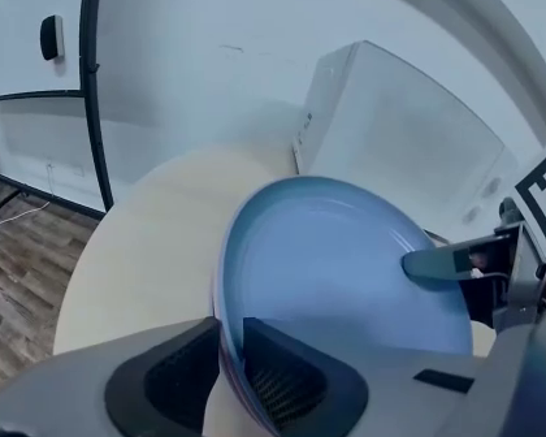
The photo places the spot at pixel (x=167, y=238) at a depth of nineteen centimetres.
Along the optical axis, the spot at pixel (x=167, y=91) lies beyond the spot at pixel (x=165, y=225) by thirty-seven centimetres.
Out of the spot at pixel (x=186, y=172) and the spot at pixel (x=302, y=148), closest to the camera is the spot at pixel (x=186, y=172).
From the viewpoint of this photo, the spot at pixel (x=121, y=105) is fifty-eight centimetres away.
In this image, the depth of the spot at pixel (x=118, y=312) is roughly twelve centimetres.
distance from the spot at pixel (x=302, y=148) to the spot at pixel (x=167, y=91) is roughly fifty-five centimetres
